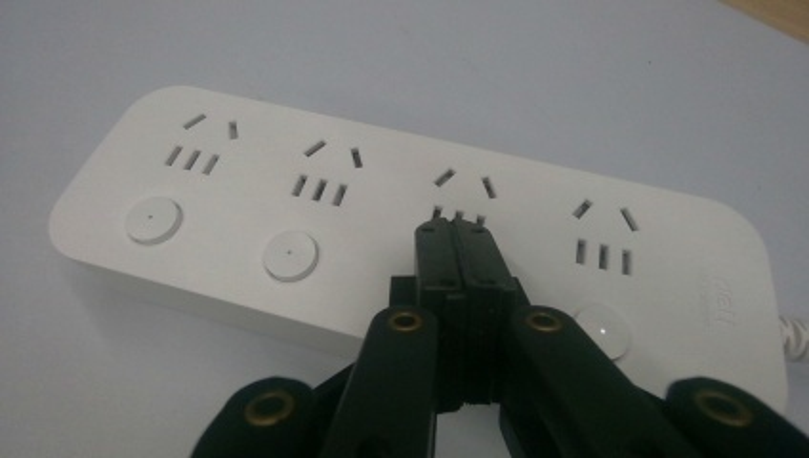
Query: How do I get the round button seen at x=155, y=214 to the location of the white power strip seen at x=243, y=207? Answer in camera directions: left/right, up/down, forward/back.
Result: 24 millimetres to the right / 2 millimetres up / 3 millimetres forward.
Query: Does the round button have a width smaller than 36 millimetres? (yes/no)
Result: Yes.
